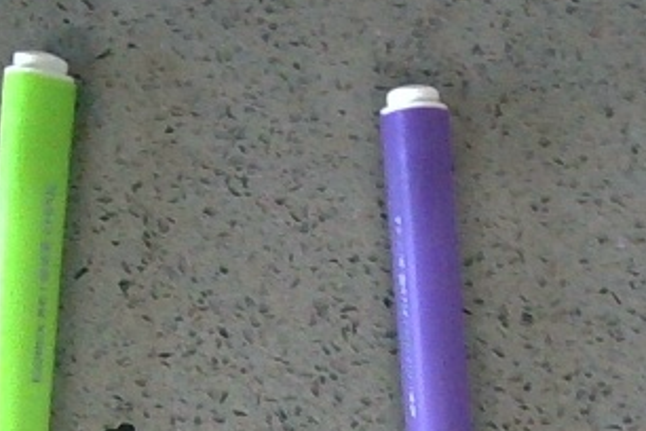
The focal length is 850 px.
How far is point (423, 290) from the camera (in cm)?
19.4
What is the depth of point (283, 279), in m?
0.204
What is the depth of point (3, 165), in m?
0.190
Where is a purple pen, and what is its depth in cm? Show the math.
Location: (419, 151)
Endpoints: (401, 380), (467, 375)
Span in pixels = √((467 - 401)² + (380 - 375)²) = 66 px
Real span ≈ 1.5 cm
Distance from the camera = focal length × real span / span in pixels = 850 × 1.5 / 66 = 19.3 cm
